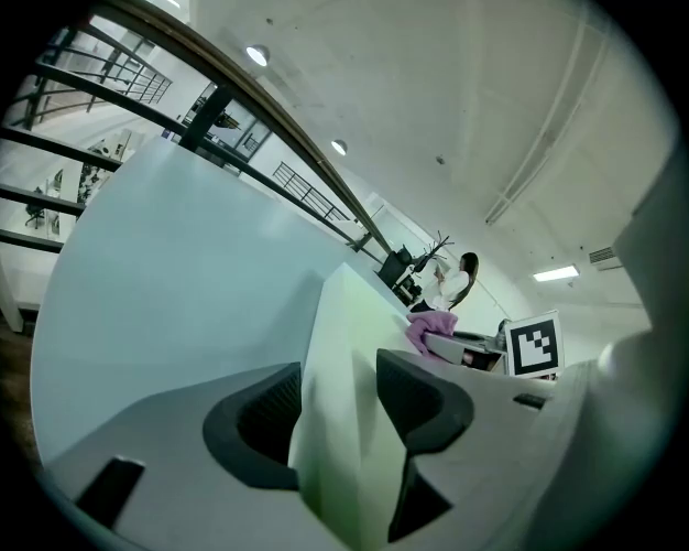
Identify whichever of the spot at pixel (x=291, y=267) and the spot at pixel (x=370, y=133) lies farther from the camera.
the spot at pixel (x=370, y=133)
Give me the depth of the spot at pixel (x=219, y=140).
around 15.1 ft
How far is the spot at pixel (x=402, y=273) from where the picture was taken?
around 6.9 ft
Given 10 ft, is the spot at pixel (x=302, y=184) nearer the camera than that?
no
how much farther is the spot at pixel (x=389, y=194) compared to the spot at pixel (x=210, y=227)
around 14.1 ft
